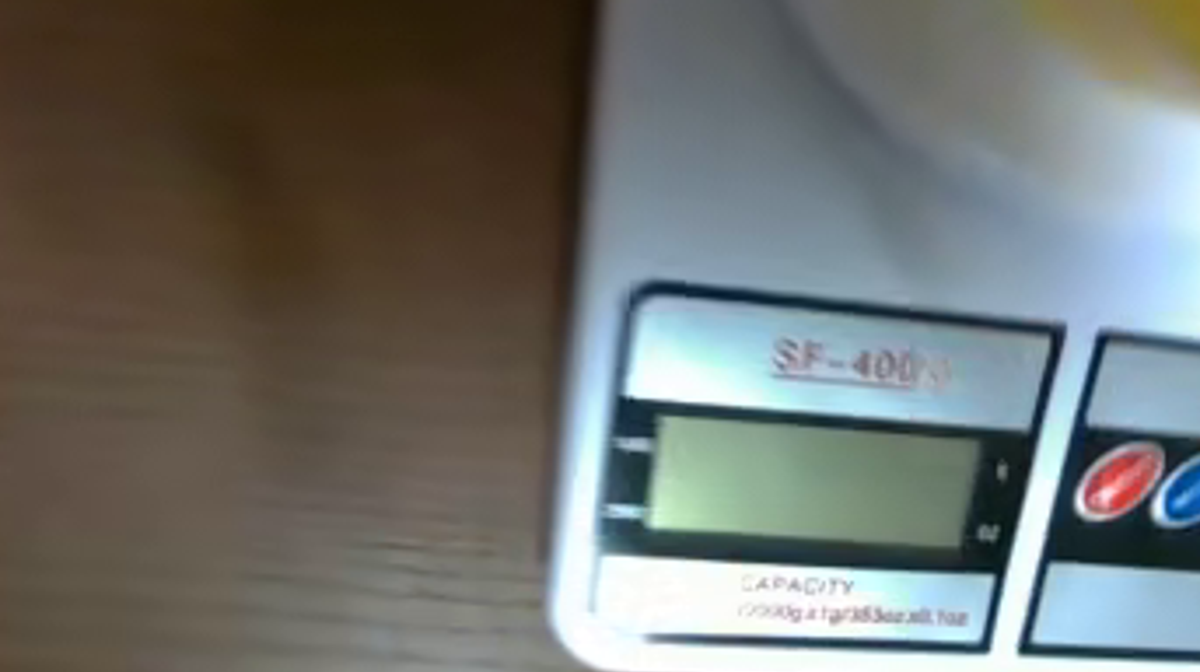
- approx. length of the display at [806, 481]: 5 cm.
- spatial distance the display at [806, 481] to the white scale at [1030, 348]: 4 cm.
